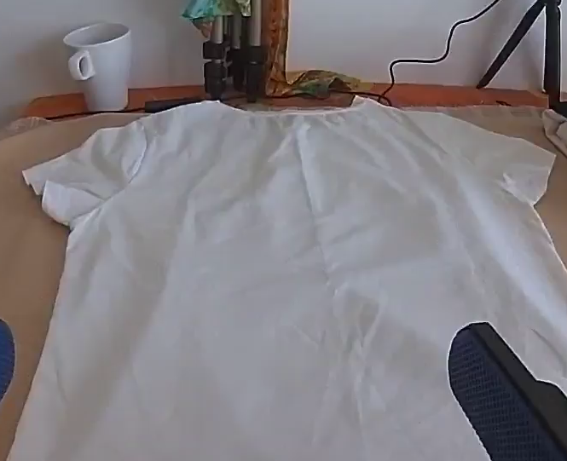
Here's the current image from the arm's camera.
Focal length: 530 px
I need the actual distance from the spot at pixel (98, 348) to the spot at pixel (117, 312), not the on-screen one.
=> Approximately 3.4 cm
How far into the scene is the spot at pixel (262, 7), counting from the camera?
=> Approximately 57.5 cm
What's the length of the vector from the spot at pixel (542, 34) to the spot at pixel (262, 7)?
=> Approximately 41.8 cm
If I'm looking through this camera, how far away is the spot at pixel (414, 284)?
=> Approximately 38.5 cm
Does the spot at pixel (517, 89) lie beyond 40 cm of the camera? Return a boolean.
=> True
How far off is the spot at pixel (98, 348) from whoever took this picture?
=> Approximately 33.0 cm
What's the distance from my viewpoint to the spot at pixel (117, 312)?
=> Approximately 35.6 cm
